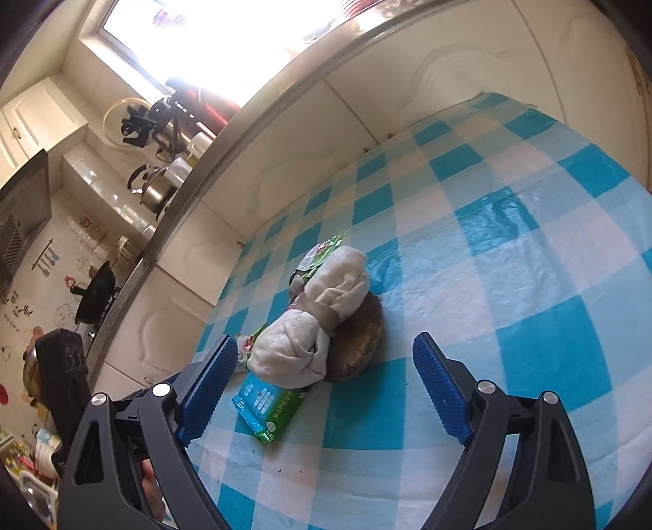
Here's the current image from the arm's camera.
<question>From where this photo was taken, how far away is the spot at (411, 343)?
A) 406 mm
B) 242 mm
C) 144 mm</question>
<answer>C</answer>
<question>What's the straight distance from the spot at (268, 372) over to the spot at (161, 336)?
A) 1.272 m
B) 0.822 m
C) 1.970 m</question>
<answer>B</answer>
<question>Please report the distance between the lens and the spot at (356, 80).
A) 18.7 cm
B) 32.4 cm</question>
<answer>B</answer>
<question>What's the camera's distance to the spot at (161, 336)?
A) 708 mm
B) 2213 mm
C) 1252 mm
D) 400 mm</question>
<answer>A</answer>
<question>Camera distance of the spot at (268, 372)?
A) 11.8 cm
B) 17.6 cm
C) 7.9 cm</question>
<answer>A</answer>
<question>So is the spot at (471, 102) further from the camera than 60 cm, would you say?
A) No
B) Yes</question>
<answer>A</answer>
